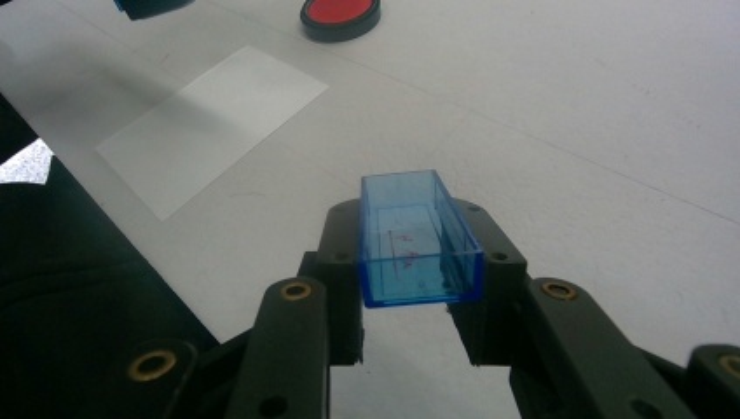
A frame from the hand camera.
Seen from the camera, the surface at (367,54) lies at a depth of 30 centimeters.
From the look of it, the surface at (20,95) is 34 centimeters from the camera.
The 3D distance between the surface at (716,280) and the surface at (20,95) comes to 51 centimeters.
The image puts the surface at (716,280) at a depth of 17 centimeters.
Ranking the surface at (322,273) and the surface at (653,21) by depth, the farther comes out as the surface at (653,21).
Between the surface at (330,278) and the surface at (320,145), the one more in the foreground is the surface at (330,278).
